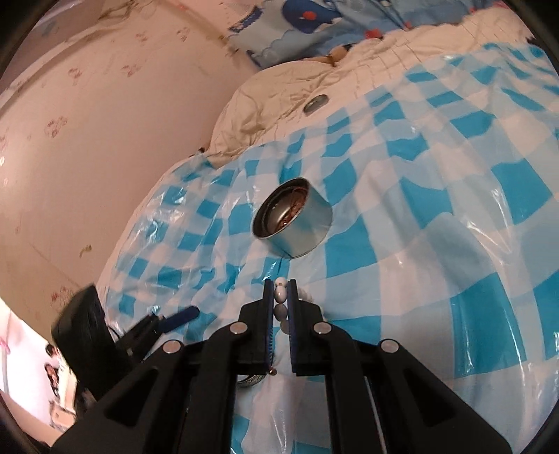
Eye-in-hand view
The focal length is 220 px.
The depth at point [186, 339] is 27.4 centimetres.
The distance from the camera to the lid at [316, 103] is 61.5 centimetres.
From the lens, the quilt at [273, 91] is about 83.2 centimetres away.
Looking through the camera, point [434, 277] is about 12.6 centimetres away.
Of point [269, 113] and point [435, 284], the more remote from the camera is point [269, 113].
